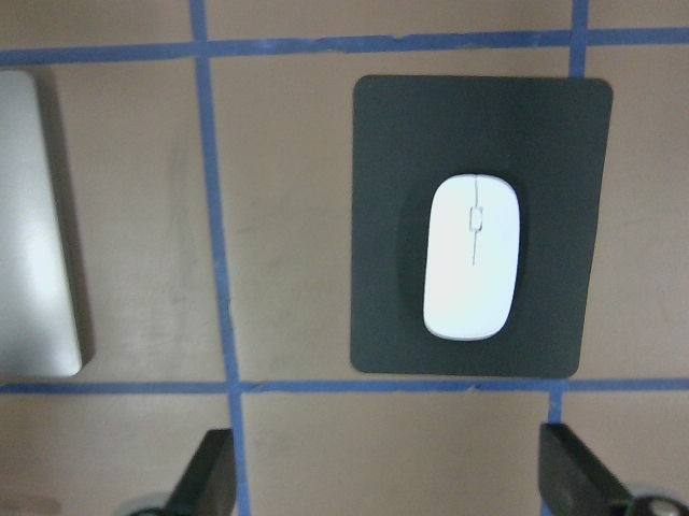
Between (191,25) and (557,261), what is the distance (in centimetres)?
28.9

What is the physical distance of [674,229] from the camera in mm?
338

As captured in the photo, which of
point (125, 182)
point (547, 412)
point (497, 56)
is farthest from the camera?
point (547, 412)

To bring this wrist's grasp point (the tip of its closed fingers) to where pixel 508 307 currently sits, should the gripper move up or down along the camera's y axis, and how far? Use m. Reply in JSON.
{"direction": "up", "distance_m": 0.024}

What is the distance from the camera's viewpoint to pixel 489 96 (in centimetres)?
32.1

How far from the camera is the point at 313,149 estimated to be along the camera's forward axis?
1.092 feet

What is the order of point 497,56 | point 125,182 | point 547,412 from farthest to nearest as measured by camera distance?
point 547,412 → point 125,182 → point 497,56

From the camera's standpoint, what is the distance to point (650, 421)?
370mm

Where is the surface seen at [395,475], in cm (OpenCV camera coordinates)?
(3.8, 16.9, 38.8)

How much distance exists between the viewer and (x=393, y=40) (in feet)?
1.039

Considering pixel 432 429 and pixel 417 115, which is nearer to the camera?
pixel 417 115

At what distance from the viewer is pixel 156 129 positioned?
33.3 centimetres

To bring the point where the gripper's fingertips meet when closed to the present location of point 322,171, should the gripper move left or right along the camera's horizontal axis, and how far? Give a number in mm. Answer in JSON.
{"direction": "left", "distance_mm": 28}

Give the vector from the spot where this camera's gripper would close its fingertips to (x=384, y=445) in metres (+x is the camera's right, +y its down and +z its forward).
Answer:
(0.017, 0.086, 0.222)

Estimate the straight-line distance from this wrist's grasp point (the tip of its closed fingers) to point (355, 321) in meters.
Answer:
0.200

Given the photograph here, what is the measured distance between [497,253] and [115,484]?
34.4cm

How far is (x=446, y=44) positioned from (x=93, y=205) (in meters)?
0.259

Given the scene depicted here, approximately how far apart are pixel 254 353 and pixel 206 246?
8.5 centimetres

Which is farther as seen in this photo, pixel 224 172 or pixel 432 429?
pixel 432 429

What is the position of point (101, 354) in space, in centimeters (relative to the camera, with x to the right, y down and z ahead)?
(-18.2, 7.1, 37.1)

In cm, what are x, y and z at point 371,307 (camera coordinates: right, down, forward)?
(1.8, 3.6, 35.7)

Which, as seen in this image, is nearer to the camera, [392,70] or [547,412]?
[392,70]

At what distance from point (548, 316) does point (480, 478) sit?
0.455 ft

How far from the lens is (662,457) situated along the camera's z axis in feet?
1.232

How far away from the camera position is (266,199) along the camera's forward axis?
0.341m

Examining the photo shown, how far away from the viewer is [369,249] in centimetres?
34.8

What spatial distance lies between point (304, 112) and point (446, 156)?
98 millimetres
